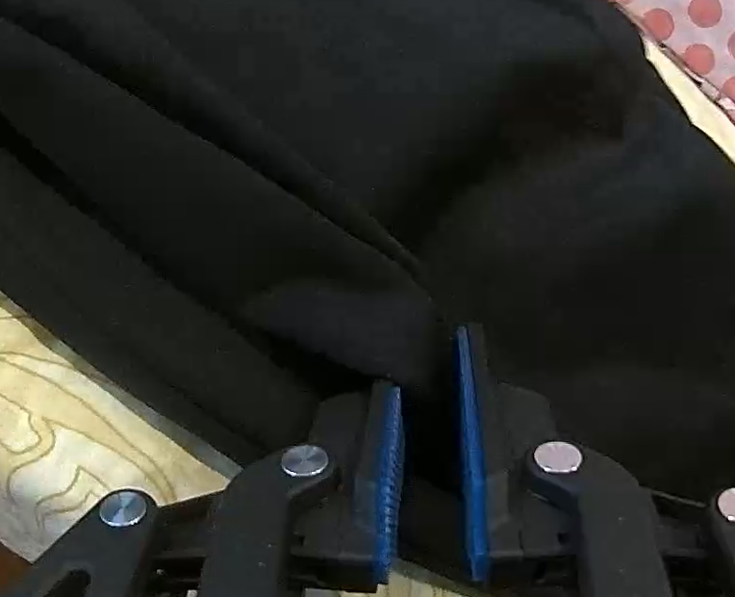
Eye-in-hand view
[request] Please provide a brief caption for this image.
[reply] Open gripper over dark fabric
[request] checking depth order, the point at 109,208 or the point at 247,51 nearer the camera?
[reply] The point at 109,208
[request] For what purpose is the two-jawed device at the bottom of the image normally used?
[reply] It is normally used to grasp and hold objects.
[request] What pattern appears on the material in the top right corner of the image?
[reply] Polka dots
